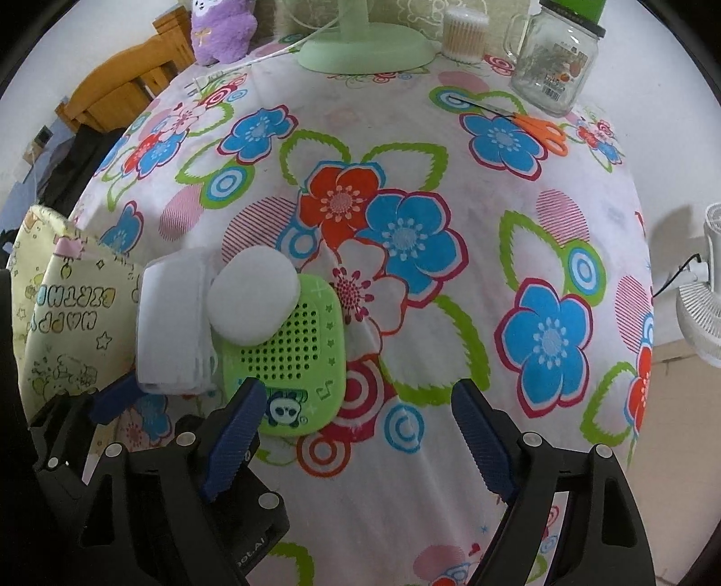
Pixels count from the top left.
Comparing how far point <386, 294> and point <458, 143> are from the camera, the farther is point <458, 143>.
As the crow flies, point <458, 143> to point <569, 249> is 12.0 cm.
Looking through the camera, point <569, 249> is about 15.5 cm away.
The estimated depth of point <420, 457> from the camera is 13.3 cm.
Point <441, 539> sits 11.7 cm from the camera.
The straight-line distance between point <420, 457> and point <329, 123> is 25.6 cm.
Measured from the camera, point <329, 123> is 20.0 cm away.
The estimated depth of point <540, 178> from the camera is 17.3 cm.
